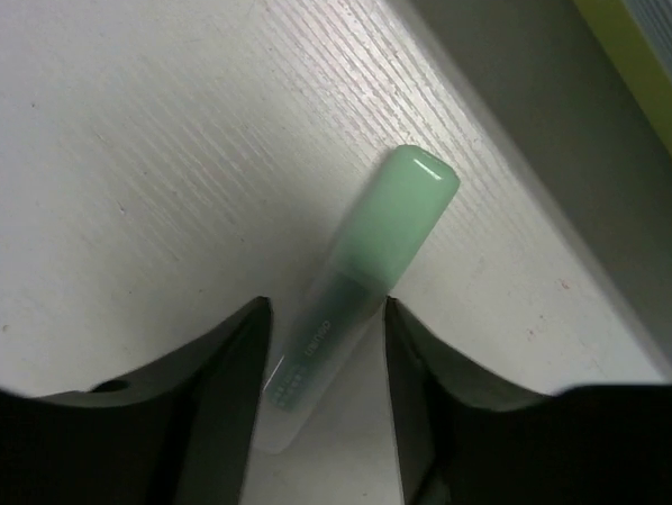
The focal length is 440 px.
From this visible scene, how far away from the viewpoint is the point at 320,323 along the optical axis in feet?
0.47

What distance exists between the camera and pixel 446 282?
0.514ft

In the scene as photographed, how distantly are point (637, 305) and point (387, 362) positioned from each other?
0.10 meters

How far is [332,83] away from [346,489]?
0.500 feet

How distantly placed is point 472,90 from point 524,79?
0.69 inches

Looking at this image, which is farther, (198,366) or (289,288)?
(289,288)

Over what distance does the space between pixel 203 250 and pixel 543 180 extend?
0.12 m

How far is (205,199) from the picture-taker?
14.9cm

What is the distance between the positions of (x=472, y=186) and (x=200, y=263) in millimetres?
97

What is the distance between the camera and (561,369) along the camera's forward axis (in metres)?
0.17

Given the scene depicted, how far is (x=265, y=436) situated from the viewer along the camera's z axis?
0.16m

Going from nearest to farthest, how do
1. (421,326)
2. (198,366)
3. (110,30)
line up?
1. (198,366)
2. (421,326)
3. (110,30)

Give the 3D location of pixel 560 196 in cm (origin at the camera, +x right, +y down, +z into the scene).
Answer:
(7.8, -2.0, 15.1)

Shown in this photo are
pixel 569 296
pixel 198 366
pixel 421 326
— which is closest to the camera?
pixel 198 366

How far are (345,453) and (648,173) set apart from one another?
15.1 centimetres

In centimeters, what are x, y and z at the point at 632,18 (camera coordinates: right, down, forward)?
(6.3, -4.9, 9.2)

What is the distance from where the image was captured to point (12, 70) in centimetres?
13.9

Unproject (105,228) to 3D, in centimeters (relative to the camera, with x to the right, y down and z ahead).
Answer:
(-7.8, -0.8, 15.0)

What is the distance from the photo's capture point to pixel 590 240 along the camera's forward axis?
0.507 ft

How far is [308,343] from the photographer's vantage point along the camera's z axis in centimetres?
14.6

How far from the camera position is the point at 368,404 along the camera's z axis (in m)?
0.17

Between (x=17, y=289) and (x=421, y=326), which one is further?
(x=17, y=289)

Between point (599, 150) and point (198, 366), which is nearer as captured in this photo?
point (198, 366)
